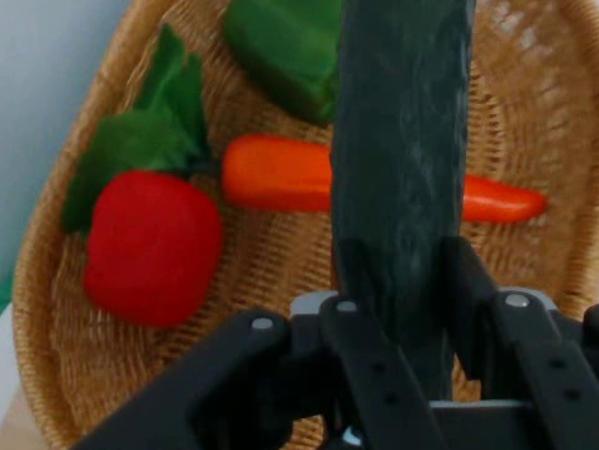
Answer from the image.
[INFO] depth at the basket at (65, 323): 0.392 m
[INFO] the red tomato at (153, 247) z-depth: 0.369 m
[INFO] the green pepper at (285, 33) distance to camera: 0.400 m
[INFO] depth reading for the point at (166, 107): 0.422 m
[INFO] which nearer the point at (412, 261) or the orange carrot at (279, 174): the point at (412, 261)
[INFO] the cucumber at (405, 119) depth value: 0.176 m
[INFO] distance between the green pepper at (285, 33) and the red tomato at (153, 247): 0.132 m
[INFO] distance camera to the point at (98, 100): 0.392 m
